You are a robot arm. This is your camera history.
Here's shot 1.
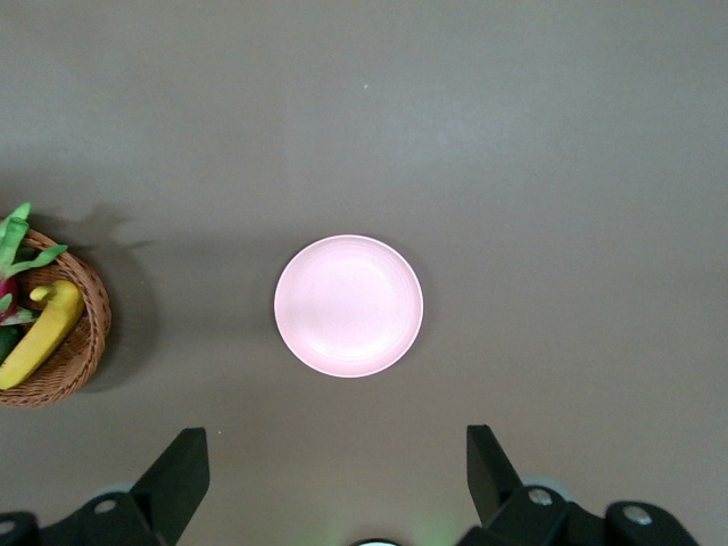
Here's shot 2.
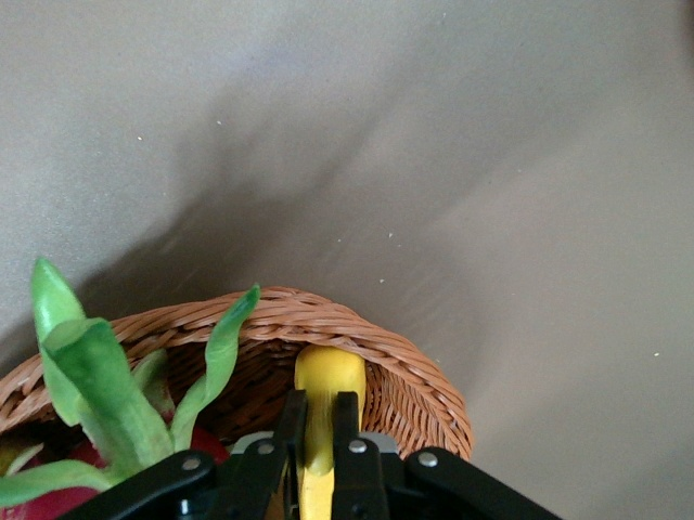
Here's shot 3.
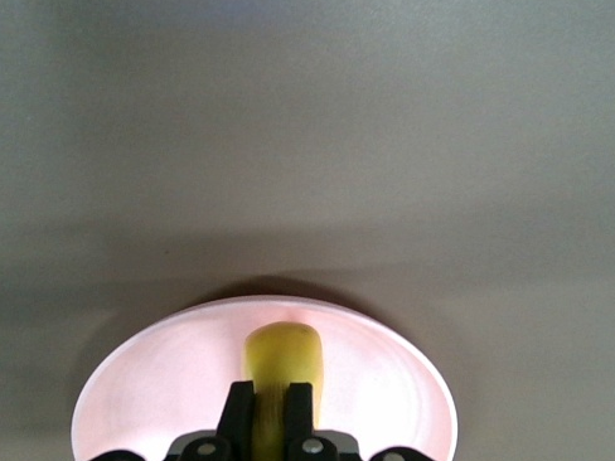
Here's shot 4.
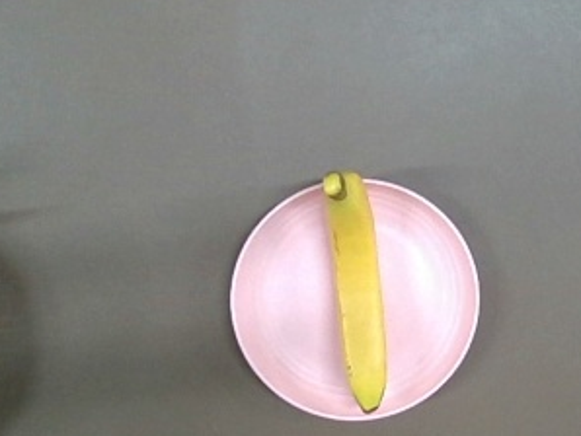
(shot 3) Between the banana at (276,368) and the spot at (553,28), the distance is 7 inches.
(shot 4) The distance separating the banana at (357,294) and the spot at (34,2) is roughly 13 inches.
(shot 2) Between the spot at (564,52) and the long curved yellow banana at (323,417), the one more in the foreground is the long curved yellow banana at (323,417).
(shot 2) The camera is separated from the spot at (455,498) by 4 inches.
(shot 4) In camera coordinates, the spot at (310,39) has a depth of 24 inches.
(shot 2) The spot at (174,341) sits 7 inches from the camera.
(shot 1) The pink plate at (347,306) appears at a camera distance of 24 inches.
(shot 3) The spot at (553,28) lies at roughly 8 inches from the camera.
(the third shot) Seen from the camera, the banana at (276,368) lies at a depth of 7 inches.
